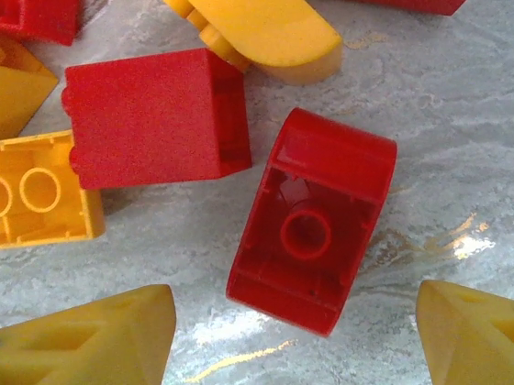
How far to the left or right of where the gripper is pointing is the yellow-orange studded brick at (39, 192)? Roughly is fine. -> Left 8 centimetres
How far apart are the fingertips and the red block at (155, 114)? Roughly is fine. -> 6 centimetres
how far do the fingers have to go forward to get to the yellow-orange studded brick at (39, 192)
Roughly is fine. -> 2 centimetres
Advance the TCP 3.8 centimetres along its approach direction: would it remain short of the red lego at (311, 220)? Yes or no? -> No
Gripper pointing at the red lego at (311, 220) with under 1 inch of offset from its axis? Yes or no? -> Yes
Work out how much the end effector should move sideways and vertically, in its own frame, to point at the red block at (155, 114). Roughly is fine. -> Left 3 centimetres, up 5 centimetres
